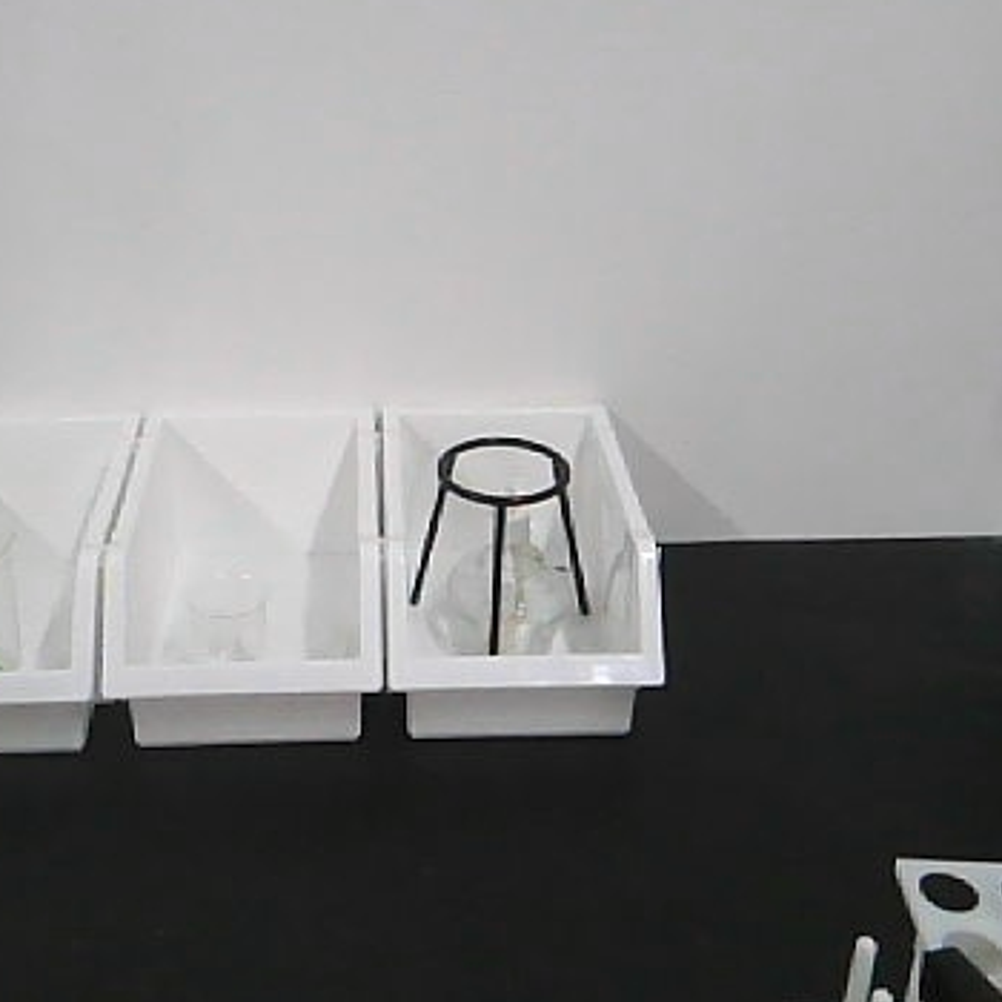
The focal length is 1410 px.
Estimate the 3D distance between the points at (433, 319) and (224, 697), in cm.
29.6
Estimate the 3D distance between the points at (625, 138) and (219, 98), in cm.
25.7
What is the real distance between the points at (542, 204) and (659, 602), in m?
0.27
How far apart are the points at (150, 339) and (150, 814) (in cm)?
31.5
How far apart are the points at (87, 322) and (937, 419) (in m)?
0.59
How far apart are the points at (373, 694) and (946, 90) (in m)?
0.52
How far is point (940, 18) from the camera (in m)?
0.88
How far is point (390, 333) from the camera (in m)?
0.94
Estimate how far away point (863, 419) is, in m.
0.98
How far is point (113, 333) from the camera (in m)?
0.93
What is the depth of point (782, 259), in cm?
92.9
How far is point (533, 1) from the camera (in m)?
0.86
